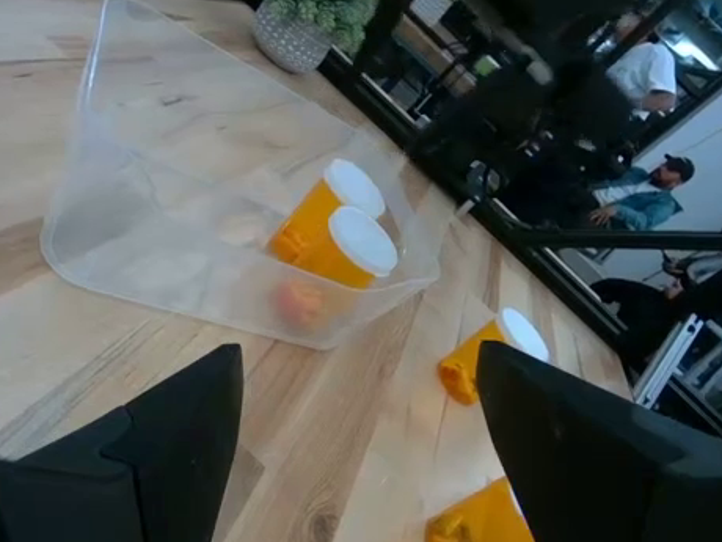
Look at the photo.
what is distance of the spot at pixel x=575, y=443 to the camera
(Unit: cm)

About 7.4 cm

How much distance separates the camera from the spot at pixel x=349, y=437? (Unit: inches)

About 10.9 in

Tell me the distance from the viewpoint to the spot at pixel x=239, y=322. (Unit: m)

About 0.266 m

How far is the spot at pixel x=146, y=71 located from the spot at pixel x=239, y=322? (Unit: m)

About 0.241 m

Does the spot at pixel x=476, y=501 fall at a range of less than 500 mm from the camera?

Yes

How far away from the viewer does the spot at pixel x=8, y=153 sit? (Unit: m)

About 0.241 m

